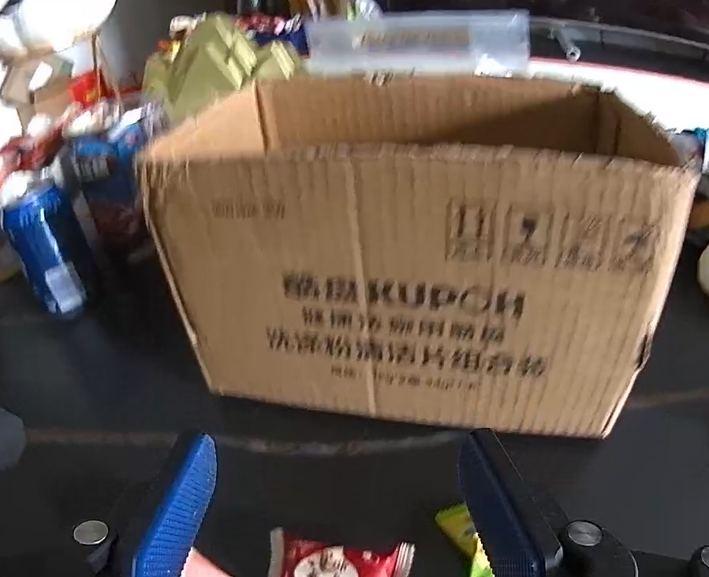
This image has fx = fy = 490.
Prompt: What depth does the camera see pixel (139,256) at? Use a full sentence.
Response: In camera coordinates, pixel (139,256) has a depth of 39.9 centimeters.

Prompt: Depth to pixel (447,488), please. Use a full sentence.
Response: Relative to the camera, pixel (447,488) sits at a depth of 22.2 centimeters.

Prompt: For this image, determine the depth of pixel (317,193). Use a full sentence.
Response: The camera is separated from pixel (317,193) by 17.9 centimeters.

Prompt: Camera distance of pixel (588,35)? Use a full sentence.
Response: Relative to the camera, pixel (588,35) sits at a depth of 124.2 centimeters.

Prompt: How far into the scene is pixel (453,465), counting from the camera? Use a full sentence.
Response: The distance between the lens and pixel (453,465) is 23.2 centimeters.

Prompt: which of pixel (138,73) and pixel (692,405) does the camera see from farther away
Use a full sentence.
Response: Of the pair pixel (138,73) and pixel (692,405), the one farther out is pixel (138,73).

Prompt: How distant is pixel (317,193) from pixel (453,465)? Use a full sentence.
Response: The real-world distance between pixel (453,465) and pixel (317,193) is approximately 15.0 centimeters.

